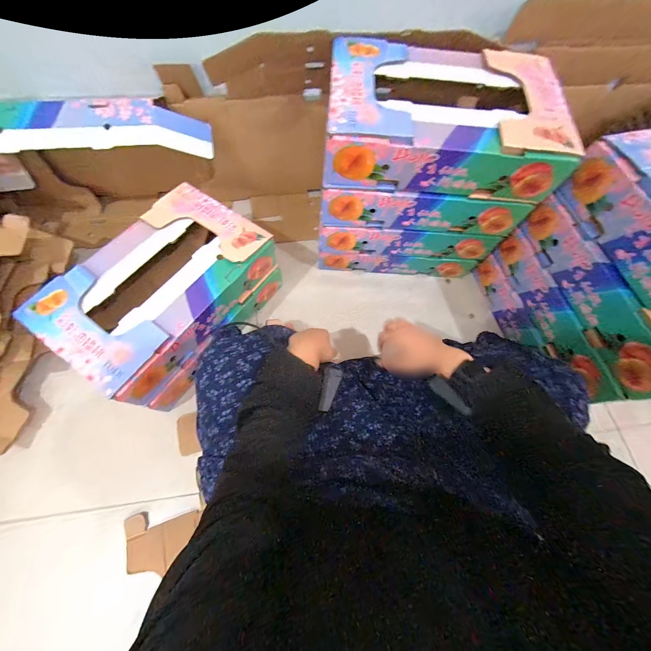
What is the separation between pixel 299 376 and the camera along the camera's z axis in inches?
18.43

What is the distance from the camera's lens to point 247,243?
554mm

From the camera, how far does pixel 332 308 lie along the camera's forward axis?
2.352ft

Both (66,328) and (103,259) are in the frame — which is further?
(103,259)

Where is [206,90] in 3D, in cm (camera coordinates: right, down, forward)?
(-26.5, -52.5, 62.6)

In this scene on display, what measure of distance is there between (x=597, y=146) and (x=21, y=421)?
114.9cm

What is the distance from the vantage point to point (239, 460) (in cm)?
34.9

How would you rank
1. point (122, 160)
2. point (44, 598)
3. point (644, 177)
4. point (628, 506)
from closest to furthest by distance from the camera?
point (628, 506)
point (644, 177)
point (44, 598)
point (122, 160)

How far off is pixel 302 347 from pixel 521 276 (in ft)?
1.754

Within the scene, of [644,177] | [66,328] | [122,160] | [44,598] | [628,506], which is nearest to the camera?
[628,506]

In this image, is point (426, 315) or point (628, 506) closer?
point (628, 506)

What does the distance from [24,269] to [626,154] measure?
3.715ft

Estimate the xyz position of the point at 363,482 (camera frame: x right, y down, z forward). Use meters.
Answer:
(0.054, 0.224, 0.400)

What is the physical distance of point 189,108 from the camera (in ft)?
2.125

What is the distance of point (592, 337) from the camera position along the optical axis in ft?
1.679

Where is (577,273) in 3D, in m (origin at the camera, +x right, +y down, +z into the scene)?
(0.456, -0.095, 0.507)

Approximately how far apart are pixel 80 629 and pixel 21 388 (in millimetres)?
485

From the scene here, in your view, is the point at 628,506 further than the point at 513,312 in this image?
No

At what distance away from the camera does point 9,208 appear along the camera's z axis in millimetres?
690

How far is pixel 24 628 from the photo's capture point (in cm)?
50.6

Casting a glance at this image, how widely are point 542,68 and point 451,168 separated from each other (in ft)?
0.883

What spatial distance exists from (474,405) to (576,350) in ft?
1.047

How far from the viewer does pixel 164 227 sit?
56.2cm
